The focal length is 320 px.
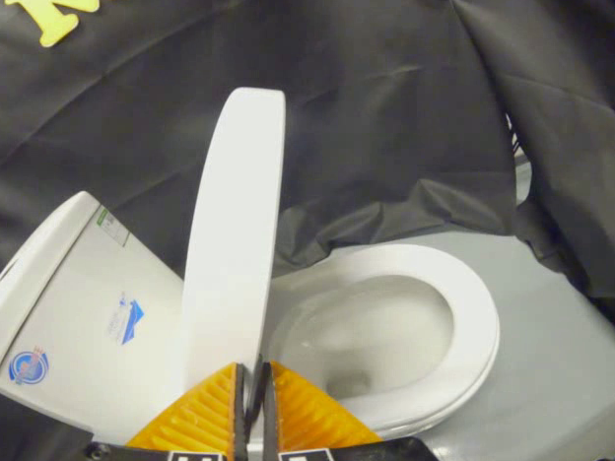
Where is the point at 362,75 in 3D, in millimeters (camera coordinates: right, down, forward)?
(170, -488, 773)

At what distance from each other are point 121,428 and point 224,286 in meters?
0.346

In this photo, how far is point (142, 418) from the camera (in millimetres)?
305

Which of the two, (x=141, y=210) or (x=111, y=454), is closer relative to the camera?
(x=111, y=454)

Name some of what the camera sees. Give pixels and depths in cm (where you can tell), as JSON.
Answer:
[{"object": "tank", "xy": [76, 314], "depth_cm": 29.9}, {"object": "seat", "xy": [472, 324]}, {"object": "white toilet lid", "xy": [234, 235]}, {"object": "open bowl", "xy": [372, 334]}]

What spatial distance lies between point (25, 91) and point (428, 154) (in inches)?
47.20

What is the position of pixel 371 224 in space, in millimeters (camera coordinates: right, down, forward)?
(206, -24, 1011)

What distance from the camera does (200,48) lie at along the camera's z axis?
0.632 metres

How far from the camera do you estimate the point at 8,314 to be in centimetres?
19.9

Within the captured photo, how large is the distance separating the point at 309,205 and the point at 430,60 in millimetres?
648

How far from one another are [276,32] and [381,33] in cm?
27.6

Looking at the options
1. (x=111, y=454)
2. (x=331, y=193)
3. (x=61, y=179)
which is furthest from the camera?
(x=331, y=193)

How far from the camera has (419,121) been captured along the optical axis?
85.7 cm

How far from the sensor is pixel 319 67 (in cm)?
74.9

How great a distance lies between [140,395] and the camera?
0.328m

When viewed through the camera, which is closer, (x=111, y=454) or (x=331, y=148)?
(x=111, y=454)

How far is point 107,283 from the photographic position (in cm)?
37.8

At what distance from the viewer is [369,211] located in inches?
40.63
